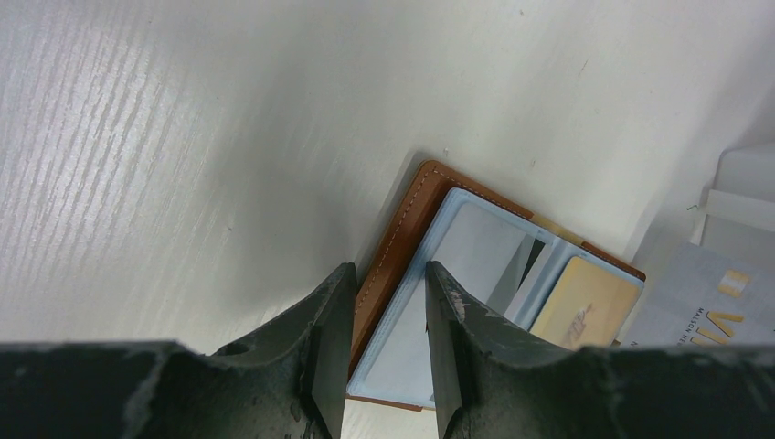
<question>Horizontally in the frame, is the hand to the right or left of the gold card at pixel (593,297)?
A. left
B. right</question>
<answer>A</answer>
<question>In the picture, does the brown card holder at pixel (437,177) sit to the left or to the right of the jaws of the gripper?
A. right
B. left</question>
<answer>A</answer>
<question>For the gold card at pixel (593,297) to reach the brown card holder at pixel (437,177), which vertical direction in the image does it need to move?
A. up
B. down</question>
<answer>A</answer>
